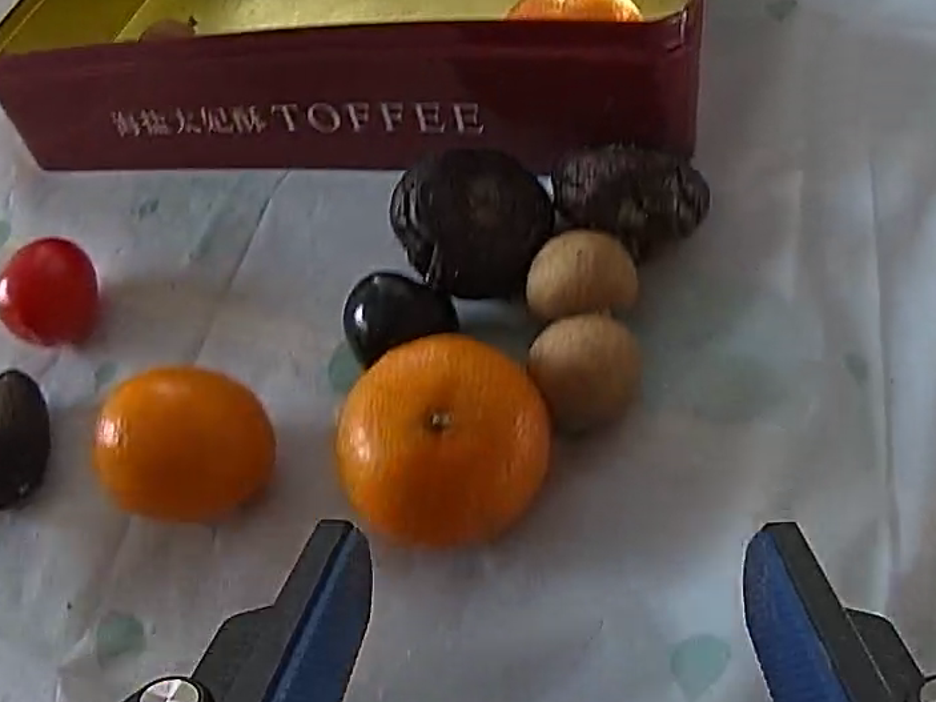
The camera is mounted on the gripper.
To carry something from the small yellowish fruit seen at (586, 358) over to the orange seen at (445, 437), which direction in the camera image does the arm travel, left or right? -> left
If the orange seen at (445, 437) were in the middle of the frame, which direction, right or left, would the camera turn to put the small yellowish fruit seen at (586, 358) there instead? -> right
